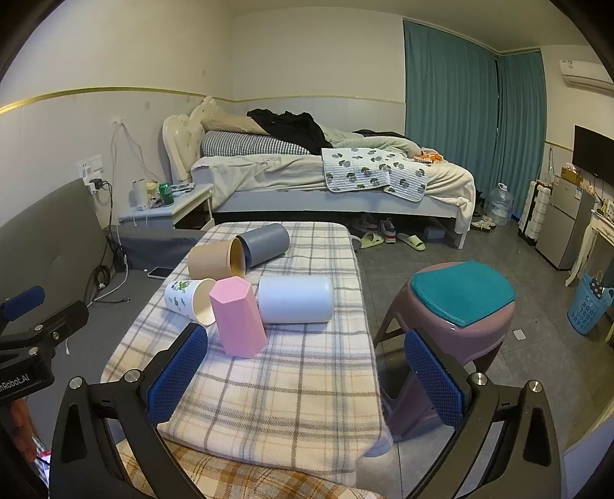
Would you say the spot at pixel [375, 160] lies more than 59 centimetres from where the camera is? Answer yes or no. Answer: yes
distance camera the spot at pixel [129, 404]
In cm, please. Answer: about 4.6 centimetres
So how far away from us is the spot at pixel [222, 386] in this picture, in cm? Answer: about 24.8 centimetres
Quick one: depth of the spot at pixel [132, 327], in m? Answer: about 0.313 metres
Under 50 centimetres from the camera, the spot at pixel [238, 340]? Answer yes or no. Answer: yes
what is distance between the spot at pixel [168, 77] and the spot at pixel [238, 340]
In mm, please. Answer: about 1838 millimetres
